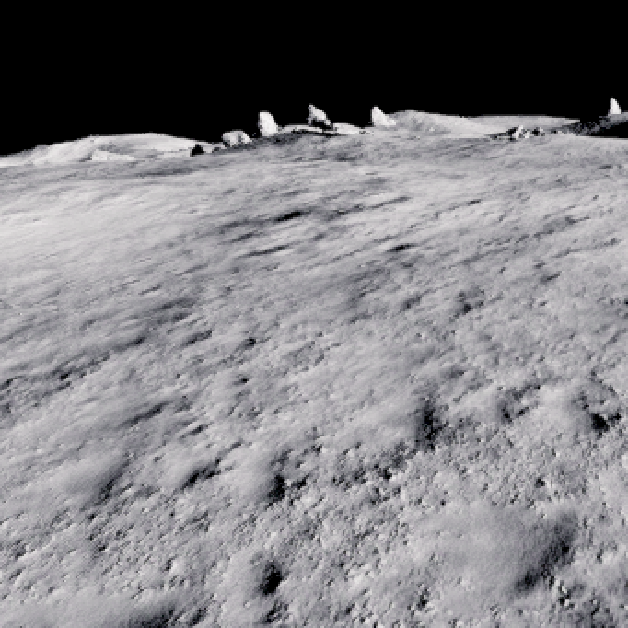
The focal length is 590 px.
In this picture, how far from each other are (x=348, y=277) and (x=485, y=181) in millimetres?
12858

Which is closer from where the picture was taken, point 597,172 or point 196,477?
point 196,477

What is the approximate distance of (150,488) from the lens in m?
7.04

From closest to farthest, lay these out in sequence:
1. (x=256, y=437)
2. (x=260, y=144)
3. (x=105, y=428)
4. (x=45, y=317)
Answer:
(x=256, y=437) < (x=105, y=428) < (x=45, y=317) < (x=260, y=144)

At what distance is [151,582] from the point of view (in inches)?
223

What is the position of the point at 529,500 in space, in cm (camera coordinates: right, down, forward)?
(234, 203, 615)

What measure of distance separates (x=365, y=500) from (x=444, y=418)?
188 cm

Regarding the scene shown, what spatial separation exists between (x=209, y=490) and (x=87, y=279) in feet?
30.2

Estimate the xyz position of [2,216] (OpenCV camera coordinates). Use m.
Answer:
(-9.58, -2.91, 18.86)

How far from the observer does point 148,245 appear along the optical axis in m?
16.6

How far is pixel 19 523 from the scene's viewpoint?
264 inches

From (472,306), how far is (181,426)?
19.4 feet

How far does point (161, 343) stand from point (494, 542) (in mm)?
7181

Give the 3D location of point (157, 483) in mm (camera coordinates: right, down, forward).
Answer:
(-1912, 2098, 7117)

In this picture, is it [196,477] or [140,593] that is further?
[196,477]

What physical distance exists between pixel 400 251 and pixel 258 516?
9613mm

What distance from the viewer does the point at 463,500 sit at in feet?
20.6

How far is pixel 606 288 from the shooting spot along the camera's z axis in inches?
443

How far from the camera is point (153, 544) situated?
242 inches

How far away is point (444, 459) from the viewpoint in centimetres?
695

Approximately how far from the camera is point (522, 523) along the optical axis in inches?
229

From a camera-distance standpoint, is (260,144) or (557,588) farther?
(260,144)

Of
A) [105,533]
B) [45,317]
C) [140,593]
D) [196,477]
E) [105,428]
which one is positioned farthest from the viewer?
[45,317]
